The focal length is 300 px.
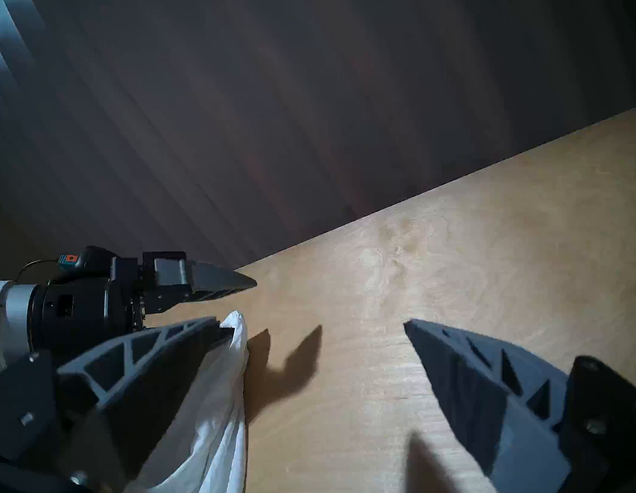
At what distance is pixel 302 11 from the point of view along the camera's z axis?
2.290 feet

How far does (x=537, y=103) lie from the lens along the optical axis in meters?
0.68

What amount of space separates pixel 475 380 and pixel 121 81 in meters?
1.30

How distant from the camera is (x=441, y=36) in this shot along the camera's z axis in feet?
2.15

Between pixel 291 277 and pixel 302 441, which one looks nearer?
pixel 302 441

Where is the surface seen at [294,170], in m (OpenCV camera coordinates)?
(-0.080, -0.262, 1.002)

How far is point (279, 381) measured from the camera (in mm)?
264

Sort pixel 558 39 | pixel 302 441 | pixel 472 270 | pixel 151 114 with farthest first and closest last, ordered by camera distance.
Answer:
pixel 151 114
pixel 558 39
pixel 472 270
pixel 302 441

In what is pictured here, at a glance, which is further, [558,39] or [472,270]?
[558,39]

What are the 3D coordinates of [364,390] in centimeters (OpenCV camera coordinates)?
(3.4, 10.5, 21.0)

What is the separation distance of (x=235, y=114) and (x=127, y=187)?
2.176ft

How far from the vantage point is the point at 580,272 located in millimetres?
177

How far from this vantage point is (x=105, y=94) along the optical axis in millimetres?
965

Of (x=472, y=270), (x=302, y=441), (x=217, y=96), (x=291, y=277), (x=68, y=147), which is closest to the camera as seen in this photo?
(x=302, y=441)

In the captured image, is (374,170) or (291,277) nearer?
(291,277)

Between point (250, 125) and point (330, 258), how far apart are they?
72.8cm

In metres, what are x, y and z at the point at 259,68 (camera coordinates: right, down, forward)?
(-0.172, -0.527, 0.817)

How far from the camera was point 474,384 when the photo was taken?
7.2 cm

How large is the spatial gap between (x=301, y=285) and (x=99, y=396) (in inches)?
12.50

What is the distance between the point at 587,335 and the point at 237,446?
0.858 ft

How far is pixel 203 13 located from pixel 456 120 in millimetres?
795

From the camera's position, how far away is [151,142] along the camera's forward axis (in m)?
1.05

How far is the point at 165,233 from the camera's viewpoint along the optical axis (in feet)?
4.34
